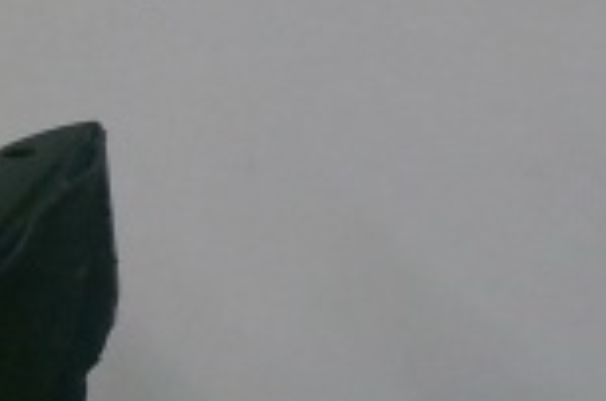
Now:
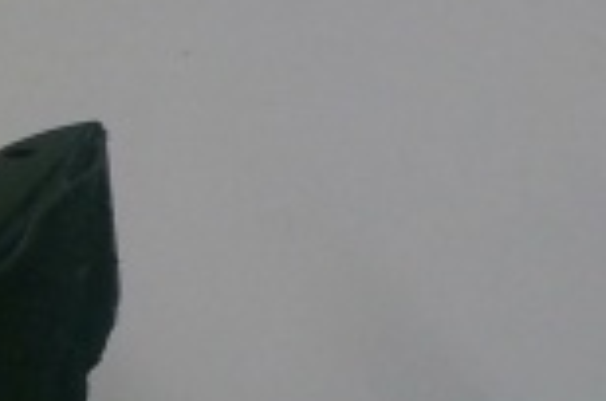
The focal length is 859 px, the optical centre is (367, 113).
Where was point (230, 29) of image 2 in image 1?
out of view
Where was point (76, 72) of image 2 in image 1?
[22, 26]
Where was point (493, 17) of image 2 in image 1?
out of view
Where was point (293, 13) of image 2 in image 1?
out of view
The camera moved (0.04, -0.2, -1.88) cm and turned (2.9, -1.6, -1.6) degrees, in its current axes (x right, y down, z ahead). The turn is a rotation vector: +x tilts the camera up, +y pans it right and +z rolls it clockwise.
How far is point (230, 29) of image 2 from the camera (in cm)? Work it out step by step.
Match in image 1: out of view, so can't triangulate
Depth by eye ≈ 26.9 cm
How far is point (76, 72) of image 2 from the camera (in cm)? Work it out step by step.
Match in image 1: (22, 26)
Lens distortion: small
With the camera's turn undone = (22, 26) rotated by (-2.9, 1.6, 1.6) degrees = (53, 61)
Shift in x = 53 − 76 = -23 px
Pixels from centre = 53 − 367 = -314 px
Depth = (focal length × move right − pixels from centre × move ahead) / shift = (859 × 0.04 − (-314) × (-1.88)) / (-23) = (34.36 − 590.32) / (-23) = -555.96 / (-23) = 24.2 cm
